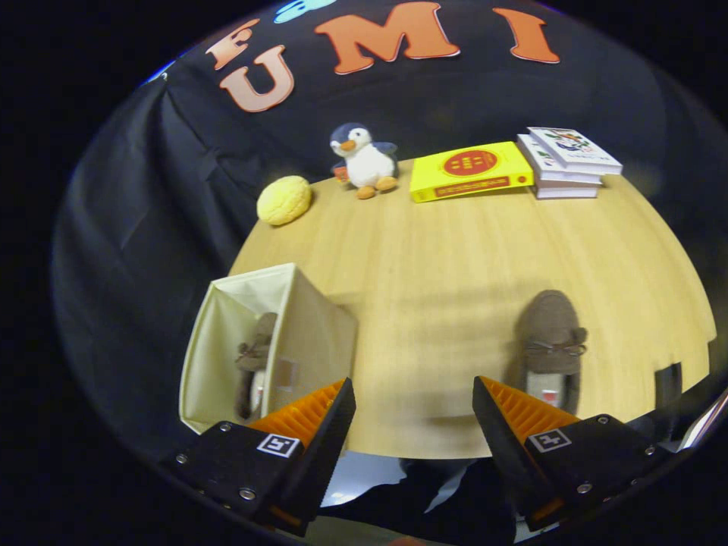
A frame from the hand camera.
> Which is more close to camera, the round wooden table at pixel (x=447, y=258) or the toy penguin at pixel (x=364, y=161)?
The round wooden table
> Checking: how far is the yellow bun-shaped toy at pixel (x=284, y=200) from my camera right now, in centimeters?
63.0 centimeters
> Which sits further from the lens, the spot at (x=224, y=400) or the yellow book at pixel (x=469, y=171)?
The yellow book at pixel (x=469, y=171)
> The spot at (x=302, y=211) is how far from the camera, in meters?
0.684 meters
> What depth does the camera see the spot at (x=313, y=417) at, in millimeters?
99 millimeters
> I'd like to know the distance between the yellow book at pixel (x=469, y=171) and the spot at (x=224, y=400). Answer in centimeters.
67.5 centimeters
